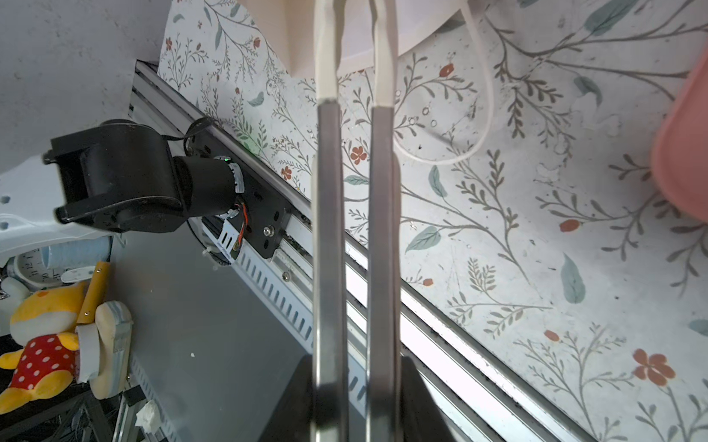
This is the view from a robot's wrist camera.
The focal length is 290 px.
Camera distance of the spot at x=171, y=184? Reply in plain English.
Judging by eye, the spot at x=171, y=184 is 10.1 inches from the camera.
The spot at x=144, y=4 is how far from the camera? Reply in plain English.
The spot at x=144, y=4 is at a depth of 17.4 inches.
Is it more than 10 inches from the camera to the spot at x=613, y=322? Return a boolean.
false
Between the spot at x=144, y=4 and the spot at x=678, y=209, what's the distance? Reply in plain English.
Measured point to point, the spot at x=144, y=4 and the spot at x=678, y=209 are 26.0 inches apart.
How much distance separates the camera from the spot at x=450, y=338? Reply in plain English.
The spot at x=450, y=338 sits 9.1 inches from the camera.
The spot at x=448, y=86 is less than 10 inches from camera, true? Return a boolean.
true
Please determine how far apart the spot at x=448, y=86 and the spot at x=450, y=338 are. Reply in plain English.
Going straight from the spot at x=448, y=86 to the spot at x=450, y=338 covers 7.3 inches.
i need the depth for the spot at x=643, y=92
Reply in plain English.
The spot at x=643, y=92 lies at roughly 6.2 inches from the camera.
